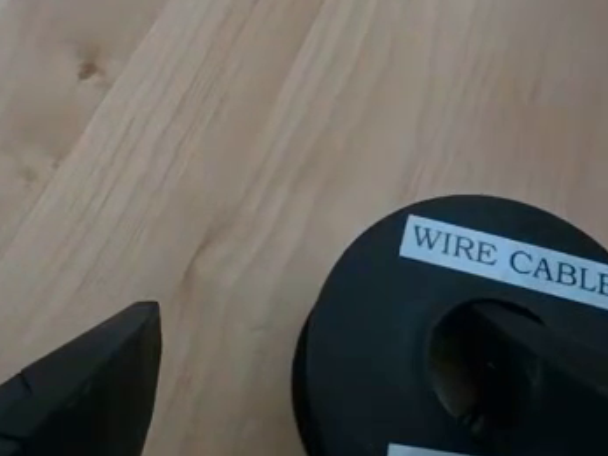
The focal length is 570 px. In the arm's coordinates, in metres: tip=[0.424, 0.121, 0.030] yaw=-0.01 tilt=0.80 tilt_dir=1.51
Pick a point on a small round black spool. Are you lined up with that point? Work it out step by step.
Small round black spool: at (367, 399)
Spot straight below the gripper: (315, 328)
Offset right in the image ~ 0.007 m
Offset up in the image ~ -0.014 m
Image right, in the arm's axes = (cos(yaw), sin(yaw)) = (cos(-0.01), sin(-0.01)) = (1.000, -0.010)
Image up, in the arm's axes = (-sin(yaw), cos(yaw)) = (0.010, 1.000)
Move = offset right * image right + offset up * image up = 0.007 * (1.000, -0.010) + (-0.014) * (0.010, 1.000) = (0.007, -0.014) m
Target = tip + move = (0.424, 0.121) + (0.007, -0.014) = (0.431, 0.107) m
Length of the move = sqrt(0.007**2 + (-0.014)**2) = 0.016 m
Lined up (within 0.02 m)? 0.016 < 0.02, so yes
